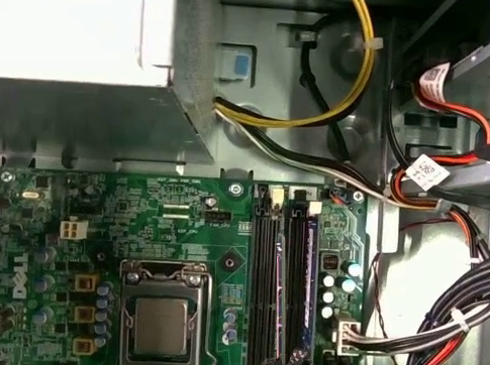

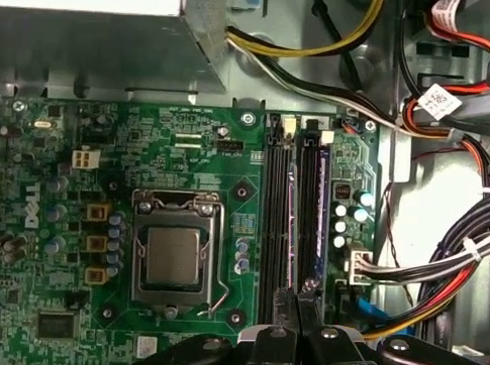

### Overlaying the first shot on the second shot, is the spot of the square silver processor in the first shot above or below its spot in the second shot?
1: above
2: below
2

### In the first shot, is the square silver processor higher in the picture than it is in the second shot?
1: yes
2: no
2

